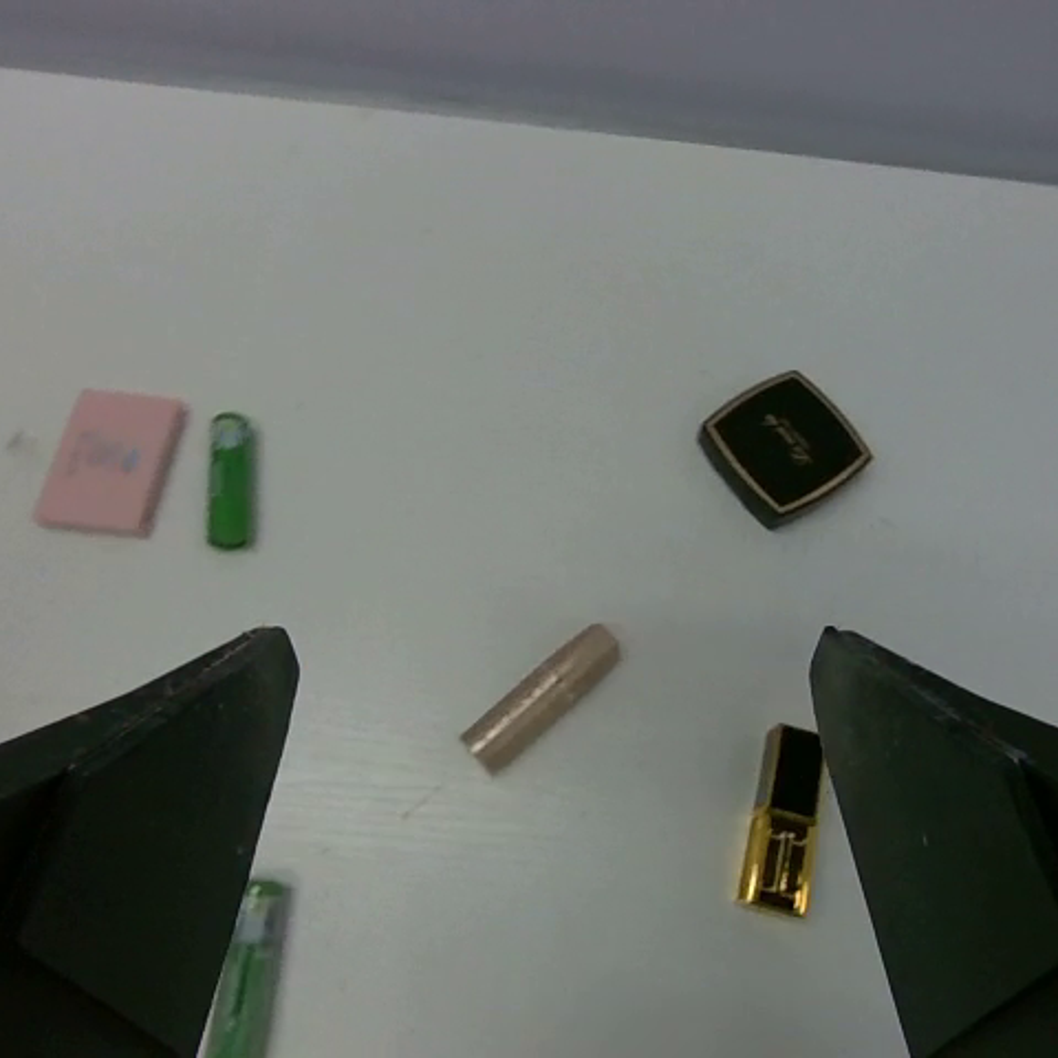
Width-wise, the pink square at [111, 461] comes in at 6 cm.
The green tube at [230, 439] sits 42 cm from the camera.
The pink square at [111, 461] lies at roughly 42 cm from the camera.
